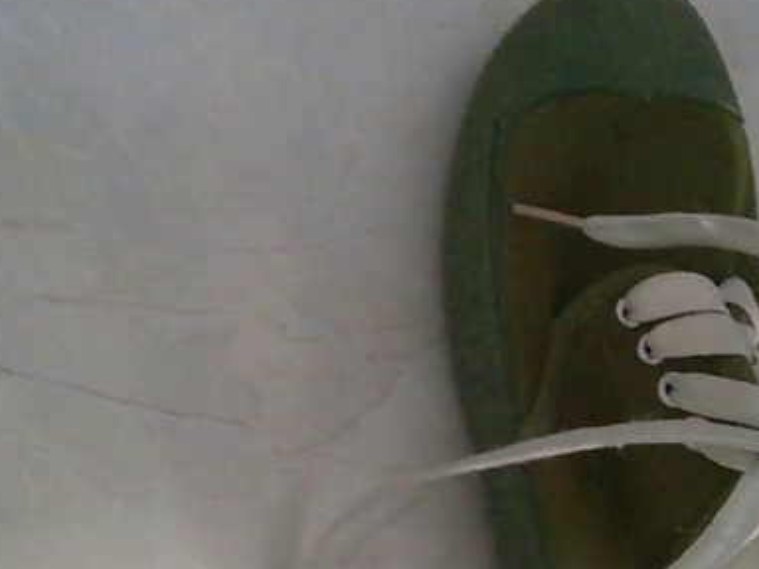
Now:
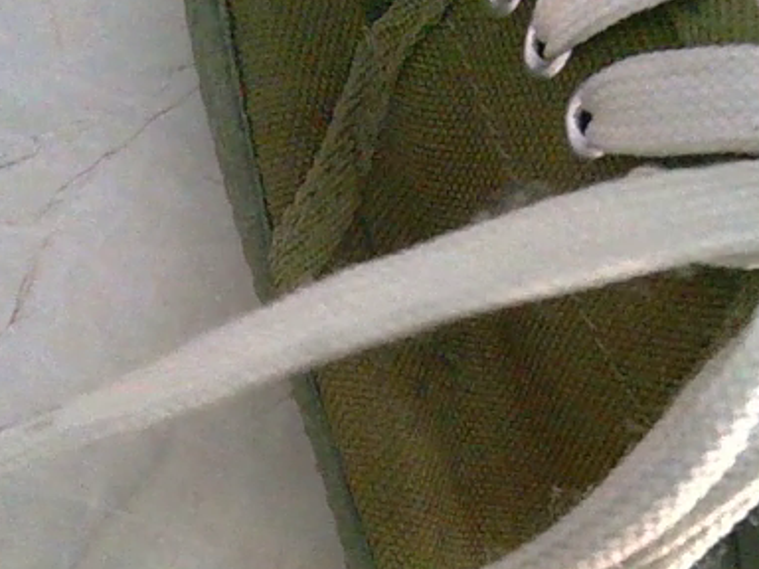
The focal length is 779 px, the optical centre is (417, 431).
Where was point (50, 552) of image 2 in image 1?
[349, 535]
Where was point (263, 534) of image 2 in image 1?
[448, 567]
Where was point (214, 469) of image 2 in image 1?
[437, 521]
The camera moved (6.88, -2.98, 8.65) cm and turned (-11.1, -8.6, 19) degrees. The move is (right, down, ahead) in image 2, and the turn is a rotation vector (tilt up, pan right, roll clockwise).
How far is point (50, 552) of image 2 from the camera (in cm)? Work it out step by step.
In image 1: (349, 535)
Lens distortion: small
With the camera's turn undone = (349, 535) rotated by (11.1, 8.6, -19) degrees = (477, 383)
Disparity in x = 477 − 50 = 427 px
Pixels from centre = 477 − 417 = 60 px
Depth = (focal length × move right − pixels from centre × move ahead) / disparity = (779 × 6.88 − 60 × 8.65) / 427 = (5359.52 − 519) / 427 = 4840.52 / 427 = 11.3 cm
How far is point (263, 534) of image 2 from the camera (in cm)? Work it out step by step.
In image 1: (448, 567)
Lens distortion: small
With the camera's turn undone = (448, 567) rotated by (11.1, 8.6, -19) degrees = (582, 381)
Disparity in x = 582 − 263 = 319 px
Pixels from centre = 582 − 417 = 165 px
Depth = (focal length × move right − pixels from centre × move ahead) / disparity = (779 × 6.88 − 165 × 8.65) / 319 = (5359.52 − 1427.25) / 319 = 3932.27 / 319 = 12.3 cm
